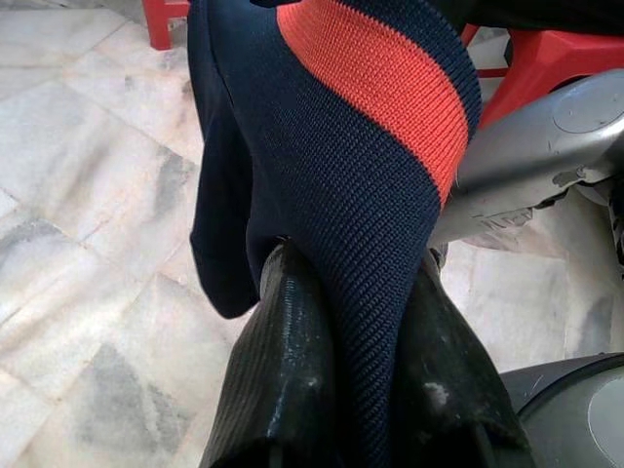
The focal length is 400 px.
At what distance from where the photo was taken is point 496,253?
0.991 metres

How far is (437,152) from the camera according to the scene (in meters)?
0.066

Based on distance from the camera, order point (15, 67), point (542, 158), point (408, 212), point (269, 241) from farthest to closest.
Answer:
point (15, 67) → point (542, 158) → point (269, 241) → point (408, 212)

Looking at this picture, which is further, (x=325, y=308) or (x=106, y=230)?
(x=106, y=230)

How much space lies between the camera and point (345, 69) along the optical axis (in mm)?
67

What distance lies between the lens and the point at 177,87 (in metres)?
1.077

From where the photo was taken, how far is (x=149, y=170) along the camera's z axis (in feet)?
3.143

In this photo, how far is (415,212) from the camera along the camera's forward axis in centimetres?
6.4

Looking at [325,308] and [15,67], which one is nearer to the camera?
[325,308]

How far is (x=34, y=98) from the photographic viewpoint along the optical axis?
3.352 ft

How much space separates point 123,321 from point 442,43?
0.874 m

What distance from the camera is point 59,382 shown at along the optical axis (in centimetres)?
74.8

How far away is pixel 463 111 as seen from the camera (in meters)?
0.069

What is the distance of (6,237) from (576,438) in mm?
1052

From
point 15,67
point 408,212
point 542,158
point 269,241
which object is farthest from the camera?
point 15,67

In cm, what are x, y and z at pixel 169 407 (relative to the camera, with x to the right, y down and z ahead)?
(-27.7, 33.1, 74.3)

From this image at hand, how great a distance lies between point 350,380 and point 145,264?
2.899ft

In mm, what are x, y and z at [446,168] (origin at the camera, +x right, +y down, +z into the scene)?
(23, -11, 68)

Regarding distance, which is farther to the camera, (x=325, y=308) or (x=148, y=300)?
(x=148, y=300)

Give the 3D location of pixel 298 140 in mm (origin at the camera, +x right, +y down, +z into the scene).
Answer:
(-3, -17, 72)

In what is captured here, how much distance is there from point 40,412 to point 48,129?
67.0 centimetres

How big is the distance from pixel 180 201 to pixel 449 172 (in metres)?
0.924

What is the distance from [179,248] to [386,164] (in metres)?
0.875
